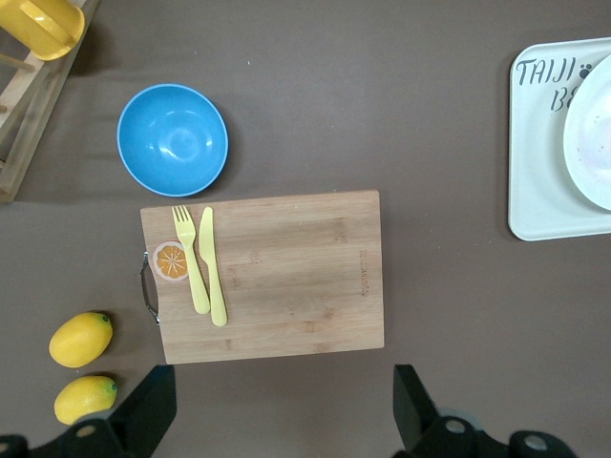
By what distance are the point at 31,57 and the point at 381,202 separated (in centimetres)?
46.6

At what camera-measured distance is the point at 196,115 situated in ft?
1.568

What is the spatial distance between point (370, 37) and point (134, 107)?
0.313 metres

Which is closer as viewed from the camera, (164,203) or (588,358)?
(164,203)

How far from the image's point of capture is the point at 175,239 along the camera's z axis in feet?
1.679

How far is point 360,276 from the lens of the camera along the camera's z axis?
530mm

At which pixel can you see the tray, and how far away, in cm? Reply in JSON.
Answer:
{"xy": [538, 161], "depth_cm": 51.6}

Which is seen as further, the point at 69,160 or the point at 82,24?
the point at 69,160

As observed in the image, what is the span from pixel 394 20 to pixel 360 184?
217 millimetres

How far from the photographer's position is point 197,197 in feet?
1.695

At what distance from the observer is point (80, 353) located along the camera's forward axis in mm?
501

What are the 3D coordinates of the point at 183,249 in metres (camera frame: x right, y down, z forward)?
(-0.173, 0.023, 0.512)

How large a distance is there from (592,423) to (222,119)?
0.750 meters

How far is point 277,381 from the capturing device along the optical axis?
0.574 m

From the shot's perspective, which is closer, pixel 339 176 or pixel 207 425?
pixel 339 176

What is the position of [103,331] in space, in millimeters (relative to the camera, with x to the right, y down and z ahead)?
(-288, 139, 516)

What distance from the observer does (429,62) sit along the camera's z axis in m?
0.490

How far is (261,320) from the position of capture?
1.773 ft
